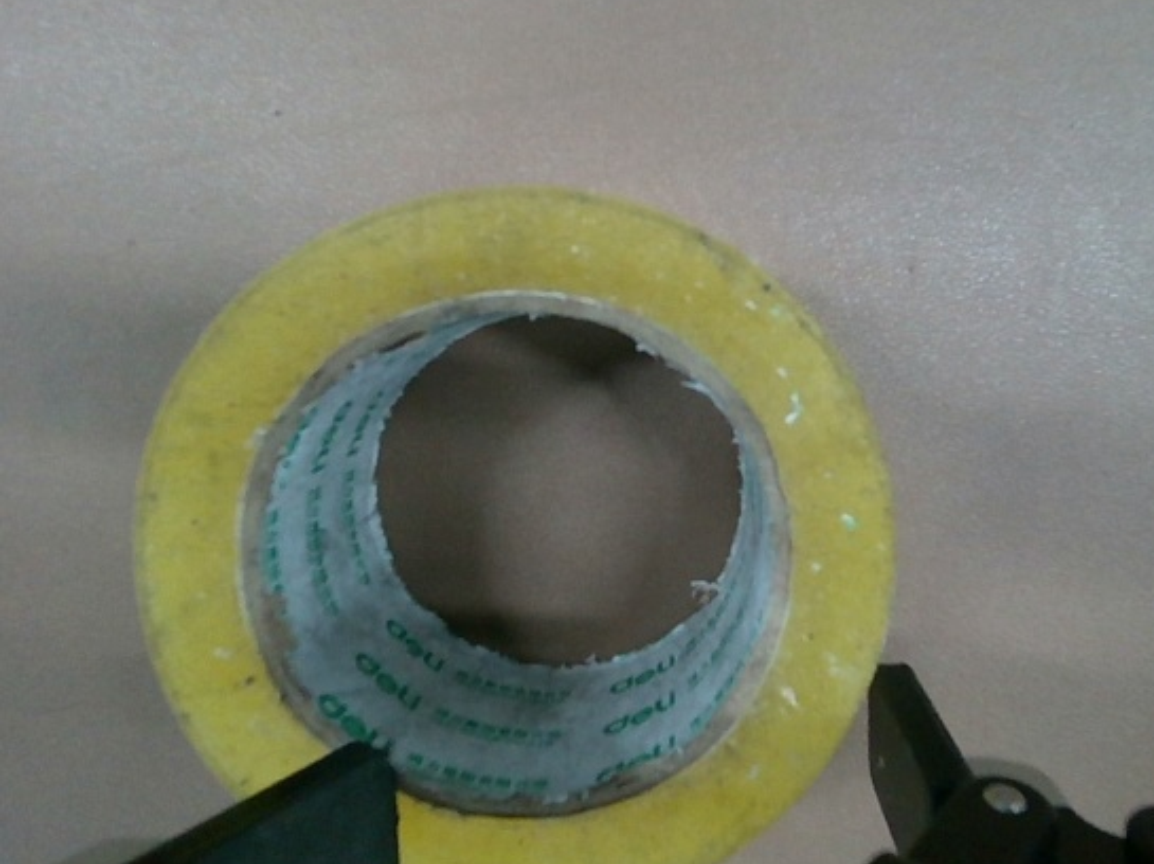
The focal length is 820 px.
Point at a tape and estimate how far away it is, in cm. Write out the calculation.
Location: (623, 771)
Opposite edges: (136, 542), (890, 534)
Apparent size = sqrt((890 - 136)^2 + (542 - 534)^2) = 754 px
Physical size: about 11.0 cm
Distance from the camera = focal length * physical size / apparent size = 820 * 11.0 / 754 = 12.0 cm
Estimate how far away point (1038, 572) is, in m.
0.16
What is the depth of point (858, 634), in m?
0.12
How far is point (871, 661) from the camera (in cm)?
12.2
